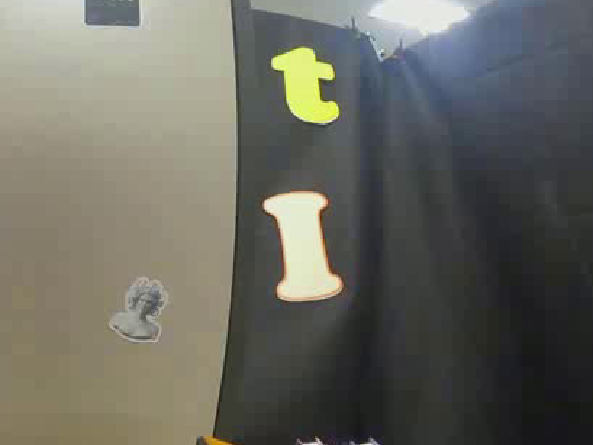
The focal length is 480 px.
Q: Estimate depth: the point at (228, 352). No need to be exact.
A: The camera is 34 centimeters from the point at (228, 352).
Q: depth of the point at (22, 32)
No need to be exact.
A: The depth is 27 centimeters.
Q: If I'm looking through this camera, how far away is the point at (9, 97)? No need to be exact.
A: Close to 27 centimeters.
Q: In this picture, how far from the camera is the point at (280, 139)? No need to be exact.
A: It's roughly 121 centimeters from the lens.
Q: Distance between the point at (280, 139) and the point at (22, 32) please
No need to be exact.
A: Roughly 95 centimeters in a straight line.
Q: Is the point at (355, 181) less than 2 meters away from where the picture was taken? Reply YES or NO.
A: YES
